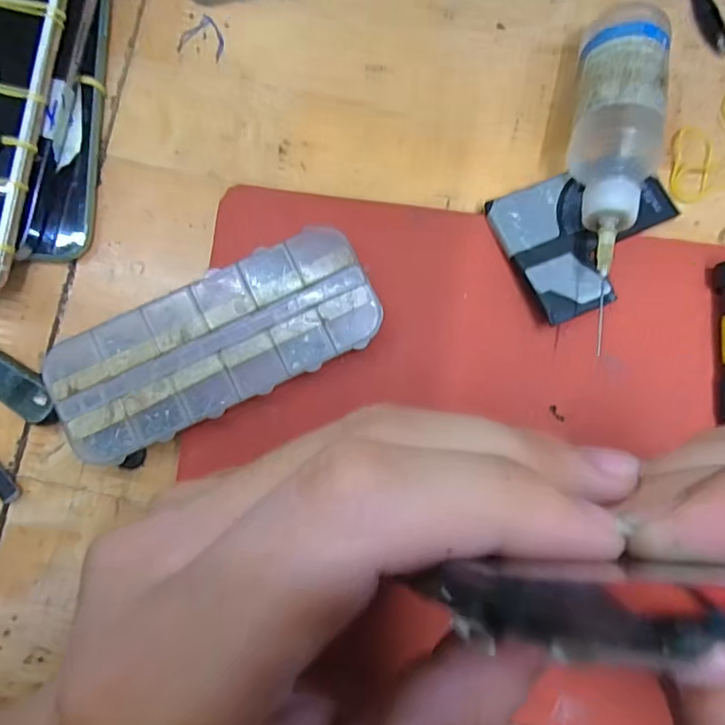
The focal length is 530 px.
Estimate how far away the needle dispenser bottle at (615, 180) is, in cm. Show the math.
Endpoints: (641, 4), (599, 356)
True size ≈ 14.2 cm
Size in the image = √((641 - 599)² + (356 - 4)²) = 354 px
Depth = focal length · true size / size in the image = 530 · 14.2 / 354 = 21.3 cm
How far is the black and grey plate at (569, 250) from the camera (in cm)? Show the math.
Endpoints: (514, 270), (660, 182)
True size ≈ 7.1 cm
Size in the image = √((660 - 514)² + (270 - 182)²) = 170 px
Depth = focal length · true size / size in the image = 530 · 7.1 / 170 = 22.1 cm
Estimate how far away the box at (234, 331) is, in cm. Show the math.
Endpoints: (59, 419), (364, 271)
True size ≈ 13.4 cm
Size in the image = √((364 - 59)² + (419 - 271)²) = 339 px
Depth = focal length · true size / size in the image = 530 · 13.4 / 339 = 20.9 cm
